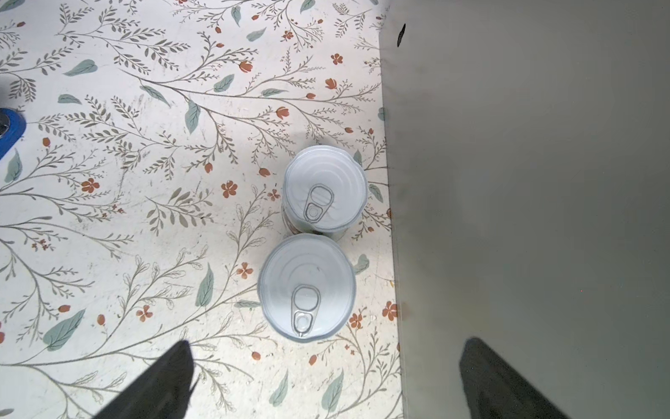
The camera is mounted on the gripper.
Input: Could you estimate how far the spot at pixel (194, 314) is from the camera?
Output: 25 cm.
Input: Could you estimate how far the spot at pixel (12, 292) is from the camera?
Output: 23 cm.
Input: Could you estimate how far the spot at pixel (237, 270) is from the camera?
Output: 27 cm.
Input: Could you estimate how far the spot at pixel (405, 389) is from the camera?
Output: 26 cm.
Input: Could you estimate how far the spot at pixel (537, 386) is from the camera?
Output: 13 cm.
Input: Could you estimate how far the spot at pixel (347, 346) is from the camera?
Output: 27 cm.
